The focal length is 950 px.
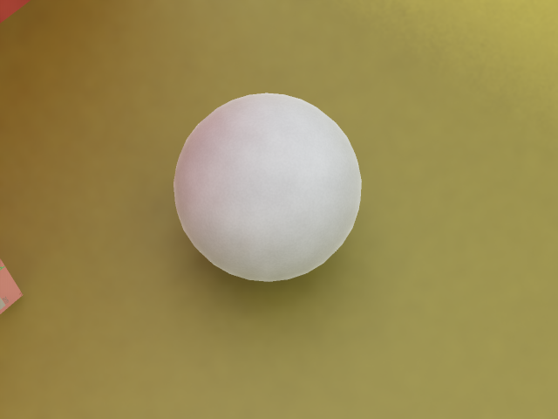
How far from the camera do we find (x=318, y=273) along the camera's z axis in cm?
36.6

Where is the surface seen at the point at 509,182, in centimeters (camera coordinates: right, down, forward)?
(9.4, -1.1, 38.5)

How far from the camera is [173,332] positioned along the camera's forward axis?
0.355 metres

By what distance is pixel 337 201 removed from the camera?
1.053ft

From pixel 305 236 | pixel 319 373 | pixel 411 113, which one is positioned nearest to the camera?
pixel 305 236

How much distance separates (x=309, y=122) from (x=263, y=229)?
0.040 m

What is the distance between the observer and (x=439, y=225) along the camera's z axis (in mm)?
376

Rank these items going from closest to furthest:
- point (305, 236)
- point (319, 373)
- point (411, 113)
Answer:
point (305, 236), point (319, 373), point (411, 113)

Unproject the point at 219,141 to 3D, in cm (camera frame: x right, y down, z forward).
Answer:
(-2.0, -2.3, 31.8)

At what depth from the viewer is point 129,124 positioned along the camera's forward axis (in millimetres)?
396

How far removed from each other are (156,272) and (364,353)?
86 mm

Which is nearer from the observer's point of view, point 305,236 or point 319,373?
point 305,236

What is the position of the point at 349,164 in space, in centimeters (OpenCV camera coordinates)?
(2.4, -1.6, 32.7)

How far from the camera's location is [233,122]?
1.052 feet

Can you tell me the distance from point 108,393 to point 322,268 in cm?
9.3

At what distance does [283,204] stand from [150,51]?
5.32 inches

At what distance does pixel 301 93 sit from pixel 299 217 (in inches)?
4.09

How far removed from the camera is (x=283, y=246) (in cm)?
31.8

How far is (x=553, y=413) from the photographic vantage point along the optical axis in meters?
0.342

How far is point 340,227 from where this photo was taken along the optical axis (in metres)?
0.327

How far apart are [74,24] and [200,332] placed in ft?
0.511

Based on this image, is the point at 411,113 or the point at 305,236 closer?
the point at 305,236

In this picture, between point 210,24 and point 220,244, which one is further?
point 210,24
